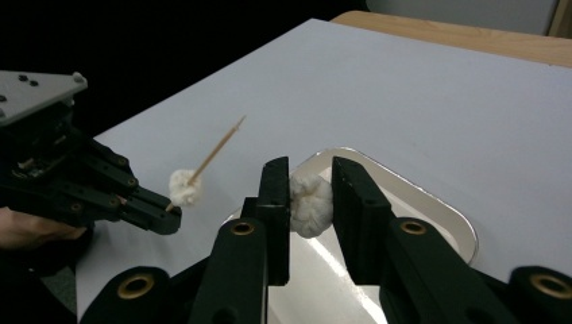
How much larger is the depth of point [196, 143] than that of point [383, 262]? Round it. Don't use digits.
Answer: thirty-one centimetres
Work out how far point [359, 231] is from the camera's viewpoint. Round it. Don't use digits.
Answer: eight centimetres
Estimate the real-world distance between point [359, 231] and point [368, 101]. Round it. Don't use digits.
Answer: twenty-nine centimetres
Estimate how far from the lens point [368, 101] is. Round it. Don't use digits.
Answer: thirty-four centimetres
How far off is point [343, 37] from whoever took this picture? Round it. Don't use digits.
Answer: forty-nine centimetres
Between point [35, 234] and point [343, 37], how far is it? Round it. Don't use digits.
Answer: forty-seven centimetres
